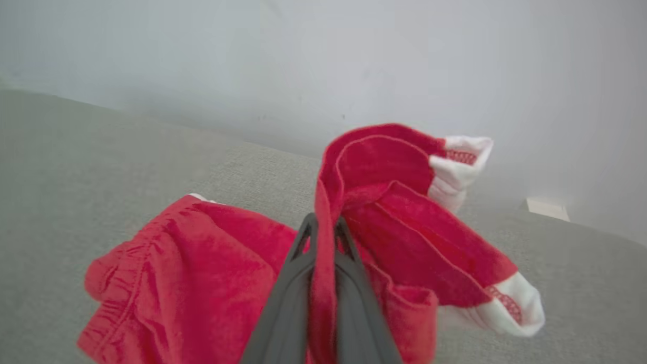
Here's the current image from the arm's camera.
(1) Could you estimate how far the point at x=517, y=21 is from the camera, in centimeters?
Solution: About 32.7 centimeters.
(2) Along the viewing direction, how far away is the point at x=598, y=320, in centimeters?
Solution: About 16.1 centimeters.
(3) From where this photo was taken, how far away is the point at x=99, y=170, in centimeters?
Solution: About 29.6 centimeters.
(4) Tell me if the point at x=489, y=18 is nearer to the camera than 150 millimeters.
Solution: No.
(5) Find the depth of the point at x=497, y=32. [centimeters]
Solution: About 34.3 centimeters.
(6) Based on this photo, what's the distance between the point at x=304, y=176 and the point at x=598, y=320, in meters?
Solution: About 0.263 meters.
